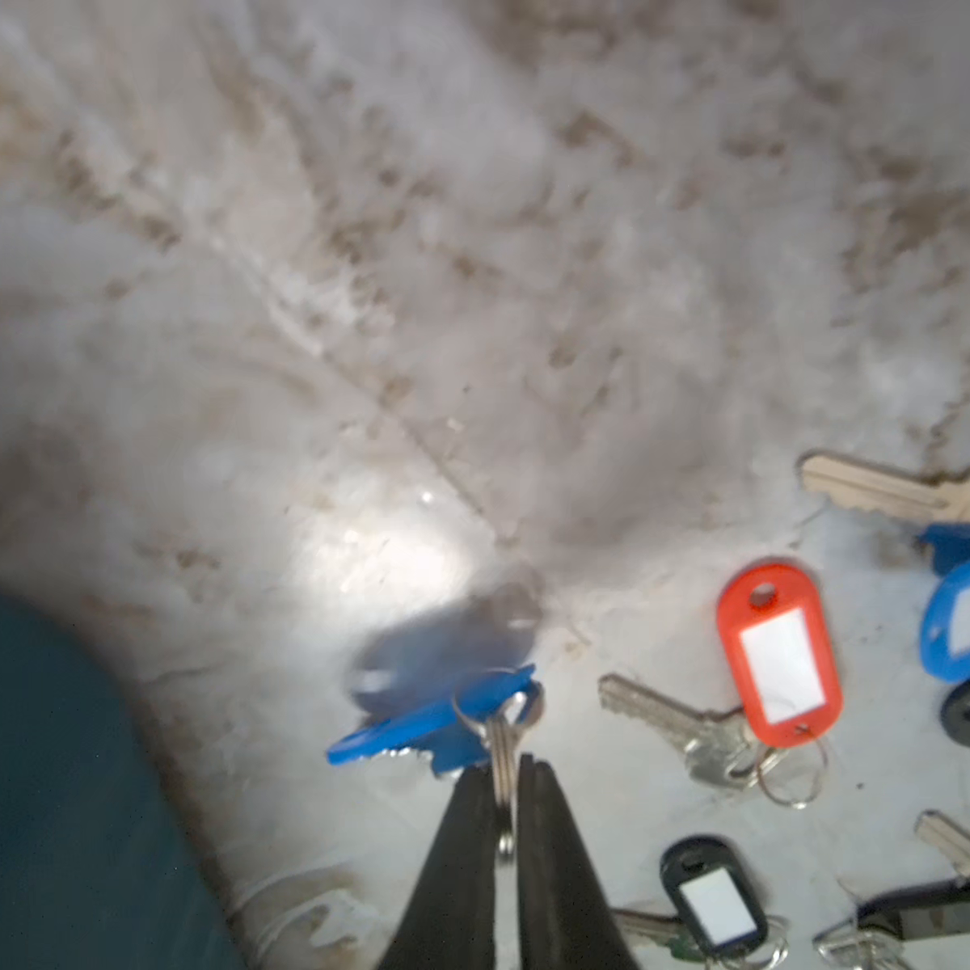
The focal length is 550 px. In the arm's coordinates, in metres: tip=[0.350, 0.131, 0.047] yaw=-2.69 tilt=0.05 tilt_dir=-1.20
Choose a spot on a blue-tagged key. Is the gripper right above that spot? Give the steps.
Blue-tagged key: pixel (425, 729)
Going straight down, the gripper lands at: (512, 731)
Offset right in the picture ≈ -0.019 m
Offset up in the picture ≈ -0.009 m
Picture right, in the arm's axes = (cos(yaw), sin(yaw)) = (cos(-2.69), sin(-2.69)) = (-0.900, -0.436)
Picture up, in the arm's axes = (-sin(yaw), cos(yaw)) = (0.436, -0.900)
Move = offset right × picture right + offset up × picture up = -0.019 × (-0.900, -0.436) + (-0.009) × (0.436, -0.900) = (0.013, 0.016) m
Goal = tip + move = (0.350, 0.131) + (0.013, 0.016) = (0.363, 0.147) m
Length of the move = √(0.013² + 0.016²) = 0.021 m
Lined up (within 0.02 m)? 0.021 ≥ 0.02, so no
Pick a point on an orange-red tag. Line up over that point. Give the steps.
Orange-red tag: pixel (770, 604)
Going straight down, the gripper lands at: (512, 731)
Offset right in the picture ≈ 0.056 m
Offset up in the picture ≈ 0.016 m
Picture right, in the arm's axes = (cos(yaw), sin(yaw)) = (cos(-2.69), sin(-2.69)) = (-0.900, -0.436)
Picture up, in the arm's axes = (-sin(yaw), cos(yaw)) = (0.436, -0.900)
Move = offset right × picture right + offset up × picture up = 0.056 × (-0.900, -0.436) + 0.016 × (0.436, -0.900) = (-0.043, -0.039) m
Goal = tip + move = (0.350, 0.131) + (-0.043, -0.039) = (0.307, 0.092) m
Length of the move = √((-0.043)² + (-0.039)²) = 0.058 m
Lined up before moving (within 0.02 m)? 0.058 ≥ 0.02, so no
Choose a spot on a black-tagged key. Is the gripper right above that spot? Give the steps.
Black-tagged key: pixel (948, 907)
Going straight down, the gripper lands at: (512, 731)
Offset right in the picture ≈ 0.132 m
Offset up in the picture ≈ -0.087 m
Picture right, in the arm's axes = (cos(yaw), sin(yaw)) = (cos(-2.69), sin(-2.69)) = (-0.900, -0.436)
Picture up, in the arm's axes = (-sin(yaw), cos(yaw)) = (0.436, -0.900)
Move = offset right × picture right + offset up × picture up = 0.132 × (-0.900, -0.436) + (-0.087) × (0.436, -0.900) = (-0.157, 0.021) m
Goal = tip + move = (0.350, 0.131) + (-0.157, 0.021) = (0.193, 0.152) m
Length of the move = √((-0.157)² + 0.021²) = 0.158 m
Lined up (within 0.02 m)? 0.158 ≥ 0.02, so no
